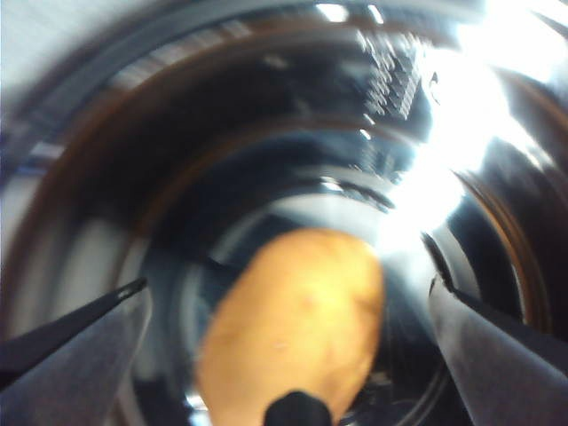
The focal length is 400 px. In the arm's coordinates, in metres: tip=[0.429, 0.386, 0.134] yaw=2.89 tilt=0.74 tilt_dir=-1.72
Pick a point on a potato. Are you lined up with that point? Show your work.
Potato: pixel (292, 327)
Where the gripper would land if it went straight down: (290, 289)
Error right in the picture: about 0.000 m
Error up in the picture: about -0.012 m
Picture right, in the arm's axes = (cos(yaw), sin(yaw)) = (cos(2.89), sin(2.89)) = (-0.969, 0.249)
Picture up, in the arm's axes = (-sin(yaw), cos(yaw)) = (-0.249, -0.969)
Move = error right * picture right + error up * picture up = 0.000 * (-0.969, 0.249) + (-0.012) * (-0.249, -0.969) = (0.003, 0.012) m
Target = tip + move = (0.429, 0.386) + (0.003, 0.012) = (0.432, 0.398) m
Distance to move = sqrt(0.003^2 + 0.012^2) = 0.012 m
Lined up (within 0.02 m)? 0.012 < 0.02, so yes
